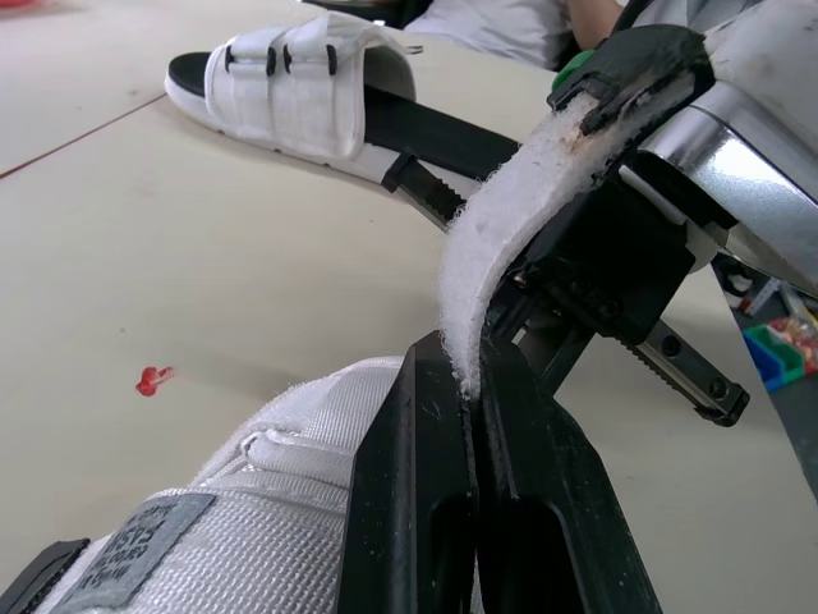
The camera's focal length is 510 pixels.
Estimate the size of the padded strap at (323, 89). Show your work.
Physical size ≈ 12.8 cm
Endpoints: (216, 117), (408, 67)
Apparent size = √((408 - 216)² + (117 - 67)²) = 198 px
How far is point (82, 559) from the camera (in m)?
0.108
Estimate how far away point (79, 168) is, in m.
0.267
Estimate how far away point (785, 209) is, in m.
0.081
